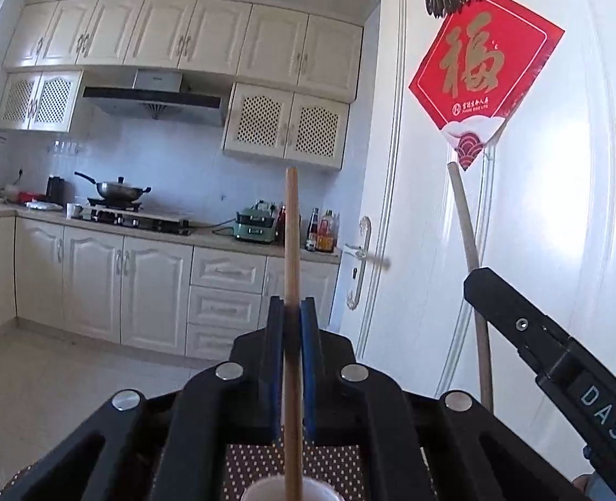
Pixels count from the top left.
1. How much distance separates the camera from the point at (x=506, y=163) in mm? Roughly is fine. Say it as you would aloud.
four hundred fifty-one millimetres
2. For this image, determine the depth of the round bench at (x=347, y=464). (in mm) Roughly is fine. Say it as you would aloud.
three hundred eighty-two millimetres
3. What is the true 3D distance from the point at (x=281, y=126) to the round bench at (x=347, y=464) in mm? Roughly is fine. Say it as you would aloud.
one thousand eight hundred forty-eight millimetres
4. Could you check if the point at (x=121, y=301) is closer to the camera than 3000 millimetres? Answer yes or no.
yes
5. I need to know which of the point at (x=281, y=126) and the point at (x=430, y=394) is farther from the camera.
the point at (x=281, y=126)
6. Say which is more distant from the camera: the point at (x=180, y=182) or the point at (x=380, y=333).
the point at (x=180, y=182)
